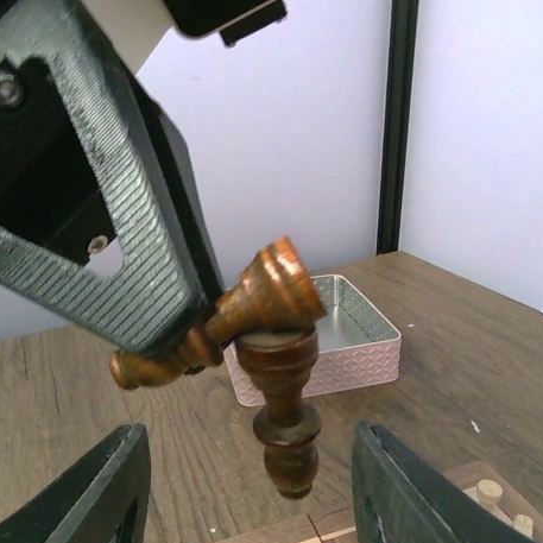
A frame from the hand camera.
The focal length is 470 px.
Question: To get my fingers lined up with the tall dark brown wooden chessman, which way and how far do I move sideways? Answer in centimetres.
Answer: 0.3 centimetres right

Question: Work out how far left or right the tray at (347, 357) is from the claw. Answer in centimetres.
Answer: 9.8 centimetres right

Question: How far must the jaws travel forward to reach the level of the tray at (347, 357)? Answer in centimetres.
Answer: 30.9 centimetres

Question: I'm the arm. In my wrist camera, how far is the tall dark brown wooden chessman above or below where I'm pointing? Answer in centimetres.
Answer: 3.2 centimetres up

